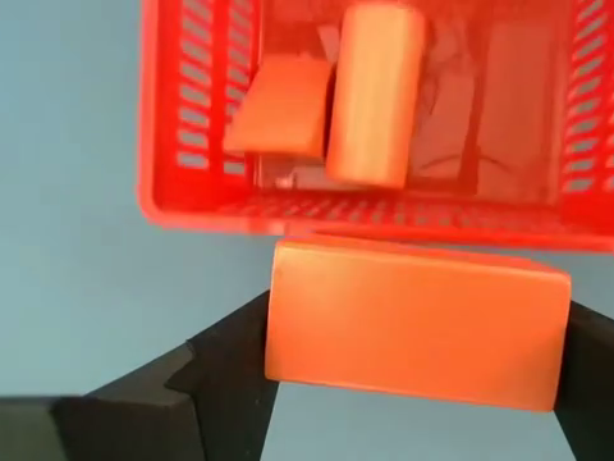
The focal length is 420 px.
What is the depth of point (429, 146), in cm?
18.2
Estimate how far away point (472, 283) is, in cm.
8.0
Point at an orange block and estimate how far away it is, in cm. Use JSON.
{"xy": [408, 320], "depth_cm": 8.0}
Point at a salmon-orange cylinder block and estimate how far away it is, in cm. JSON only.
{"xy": [385, 26], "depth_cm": 15.1}
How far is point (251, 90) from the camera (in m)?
0.16
